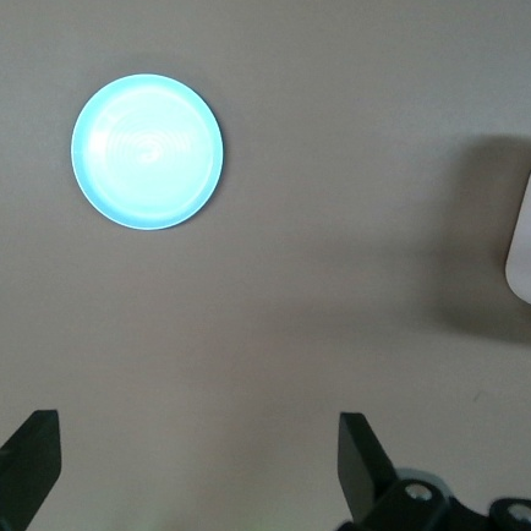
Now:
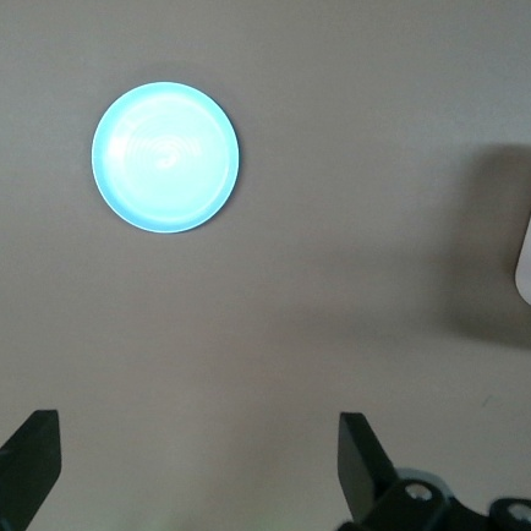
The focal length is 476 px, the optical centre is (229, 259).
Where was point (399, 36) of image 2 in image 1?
[386, 24]
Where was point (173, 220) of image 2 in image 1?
[156, 217]
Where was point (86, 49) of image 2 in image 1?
[63, 40]
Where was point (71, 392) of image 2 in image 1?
[55, 393]
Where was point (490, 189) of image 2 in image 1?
[479, 181]
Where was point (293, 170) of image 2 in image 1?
[278, 164]
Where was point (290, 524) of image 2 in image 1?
[281, 523]
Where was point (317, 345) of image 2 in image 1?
[306, 342]
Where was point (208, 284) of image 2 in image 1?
[194, 281]
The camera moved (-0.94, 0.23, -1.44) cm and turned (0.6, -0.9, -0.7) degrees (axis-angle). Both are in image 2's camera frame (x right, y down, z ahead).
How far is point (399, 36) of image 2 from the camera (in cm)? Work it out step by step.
Match in image 1: (386, 24)
Lens distortion: small
With the camera's turn undone = (386, 24) rotated by (-0.6, 0.9, 0.7) degrees = (396, 31)
Disparity in y = 31 - 36 = -5 px, too small to triangulate
Estimated depth ~ 57.4 cm
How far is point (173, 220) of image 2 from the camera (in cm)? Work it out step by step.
Match in image 1: (156, 217)
Lens distortion: small
With the camera's turn undone = (156, 217) rotated by (-0.6, 0.9, 0.7) degrees = (164, 221)
Disparity in x = 164 - 173 = -9 px, too small to triangulate
Estimated depth ~ 61.3 cm
